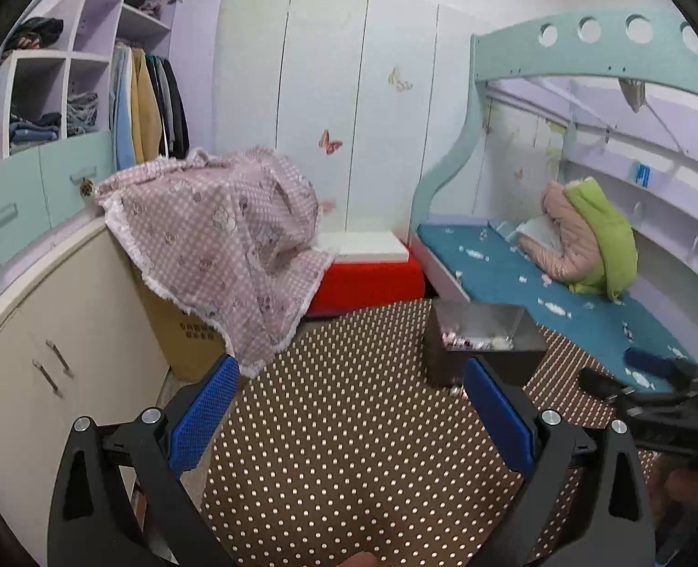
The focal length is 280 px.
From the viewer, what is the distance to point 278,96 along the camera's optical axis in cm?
114.3

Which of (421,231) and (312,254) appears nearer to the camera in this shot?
(312,254)

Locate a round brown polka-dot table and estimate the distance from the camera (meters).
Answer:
(351,442), 0.248 meters

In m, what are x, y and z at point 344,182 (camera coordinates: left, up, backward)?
(0.025, 0.539, -1.444)

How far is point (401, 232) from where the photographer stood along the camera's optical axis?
5.386ft

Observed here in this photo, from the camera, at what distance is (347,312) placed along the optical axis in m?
1.435

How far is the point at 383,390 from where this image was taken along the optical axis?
1.004 ft

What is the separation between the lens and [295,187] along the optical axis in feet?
3.687

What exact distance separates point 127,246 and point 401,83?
4.694ft

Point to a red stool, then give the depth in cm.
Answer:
(365,281), 135.5 cm

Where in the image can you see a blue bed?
[558, 295]

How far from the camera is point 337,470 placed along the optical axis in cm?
21.8

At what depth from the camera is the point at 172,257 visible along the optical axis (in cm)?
72.0

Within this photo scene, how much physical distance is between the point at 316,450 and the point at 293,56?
5.014 feet

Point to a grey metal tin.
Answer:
(482, 350)

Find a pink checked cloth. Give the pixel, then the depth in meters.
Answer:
(223,240), 0.716 meters

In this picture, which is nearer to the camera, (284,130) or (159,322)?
(159,322)

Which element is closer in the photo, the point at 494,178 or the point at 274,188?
the point at 274,188

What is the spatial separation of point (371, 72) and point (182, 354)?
157.5cm

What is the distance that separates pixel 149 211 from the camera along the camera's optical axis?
655 mm

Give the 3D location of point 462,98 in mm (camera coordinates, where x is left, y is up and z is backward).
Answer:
(-635, 1038, -1243)

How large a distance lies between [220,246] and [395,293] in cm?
93.0
